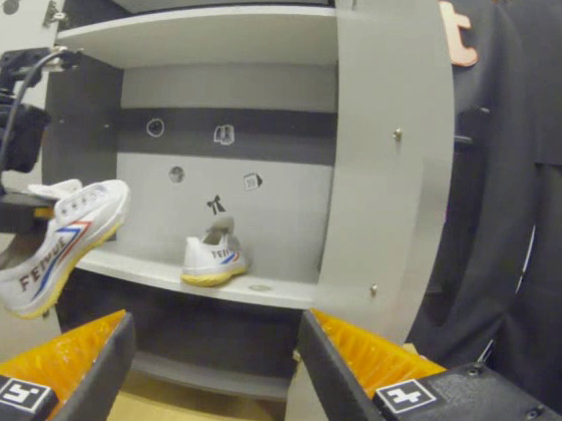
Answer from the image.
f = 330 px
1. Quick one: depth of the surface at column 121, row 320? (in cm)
13.1 cm
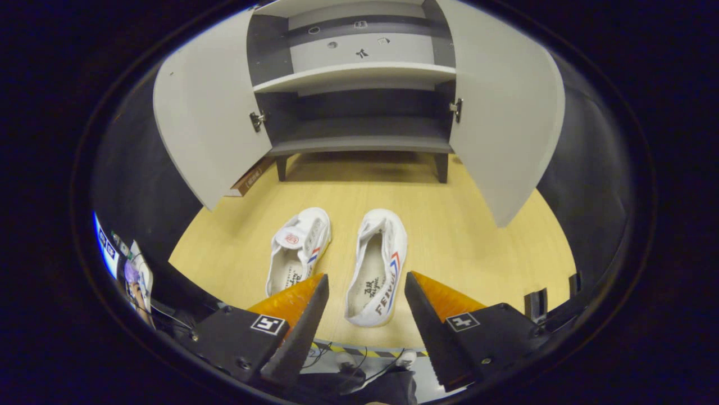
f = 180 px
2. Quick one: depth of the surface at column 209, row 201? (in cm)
24.8 cm
